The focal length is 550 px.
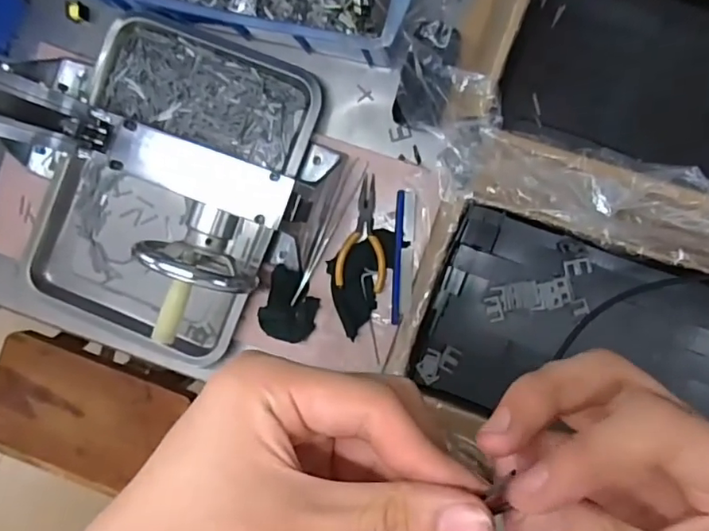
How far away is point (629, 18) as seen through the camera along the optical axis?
22.11 inches

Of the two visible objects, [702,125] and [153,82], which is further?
[153,82]

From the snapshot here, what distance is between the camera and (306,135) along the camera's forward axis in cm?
60.3

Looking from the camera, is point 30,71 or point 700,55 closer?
point 700,55

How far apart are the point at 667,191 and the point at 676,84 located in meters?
0.139

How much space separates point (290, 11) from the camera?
0.579 metres

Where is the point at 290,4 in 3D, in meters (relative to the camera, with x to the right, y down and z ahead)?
(-0.064, -0.272, 0.578)

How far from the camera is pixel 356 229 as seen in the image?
60.2cm

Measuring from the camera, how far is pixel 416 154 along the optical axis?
0.606 metres

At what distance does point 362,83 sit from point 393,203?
0.462 ft

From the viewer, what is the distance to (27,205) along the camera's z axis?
0.678 metres

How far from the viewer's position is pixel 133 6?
639 mm

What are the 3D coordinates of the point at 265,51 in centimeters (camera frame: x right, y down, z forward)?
(-9.5, -23.5, 61.1)

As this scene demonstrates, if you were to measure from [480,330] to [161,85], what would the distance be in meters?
0.438

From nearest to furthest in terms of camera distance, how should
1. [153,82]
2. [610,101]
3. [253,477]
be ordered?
[253,477], [610,101], [153,82]

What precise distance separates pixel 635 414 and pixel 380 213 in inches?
17.92

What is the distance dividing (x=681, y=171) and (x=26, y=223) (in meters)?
0.717

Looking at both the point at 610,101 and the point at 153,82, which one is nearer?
the point at 610,101

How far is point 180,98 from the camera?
0.628 metres

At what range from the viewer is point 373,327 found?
1.996 ft

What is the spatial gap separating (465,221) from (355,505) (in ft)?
1.329

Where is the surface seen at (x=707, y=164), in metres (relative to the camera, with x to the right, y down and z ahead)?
(0.361, -0.103, 0.535)

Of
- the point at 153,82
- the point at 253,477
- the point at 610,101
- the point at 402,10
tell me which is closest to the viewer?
the point at 253,477
